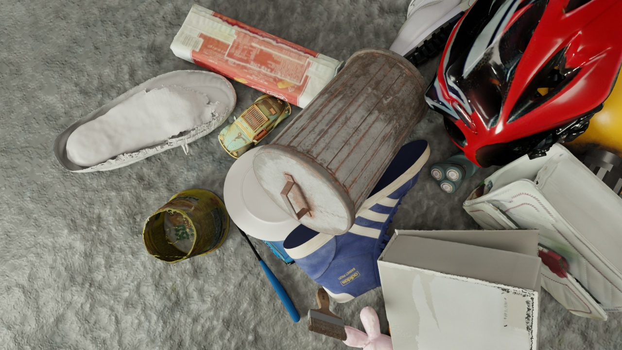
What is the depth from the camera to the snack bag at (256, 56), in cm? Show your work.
Edge pixels: (180, 28), (325, 86)
True span across the view ≈ 21.4 cm
Apparent span = √((325 − 180)² + (86 − 28)²) = 156 px
Focal length ≈ 450 px
Distance from the camera = focal length × true span ÷ apparent span = 450 × 21.4 ÷ 156 = 61.7 cm
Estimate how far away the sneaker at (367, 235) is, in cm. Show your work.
Edge pixels: (290, 257), (430, 149)
True span across the view ≈ 23.1 cm
Apparent span = √((430 − 290)² + (257 − 149)²) = 177 px
Distance from the camera = focal length × true span ÷ apparent span = 450 × 23.1 ÷ 177 = 58.7 cm
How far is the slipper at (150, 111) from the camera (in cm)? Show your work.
Edge pixels: (55, 153), (235, 92)
True span across the view ≈ 26.2 cm
Apparent span = √((235 − 55)² + (153 − 92)²) = 190 px
Distance from the camera = focal length × true span ÷ apparent span = 450 × 26.2 ÷ 190 = 62.1 cm
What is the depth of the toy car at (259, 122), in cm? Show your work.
Edge pixels: (224, 150), (282, 100)
True span across the view ≈ 10.5 cm
Apparent span = √((282 − 224)² + (150 − 100)²) = 77 px
Distance from the camera = focal length × true span ÷ apparent span = 450 × 10.5 ÷ 77 = 61.4 cm
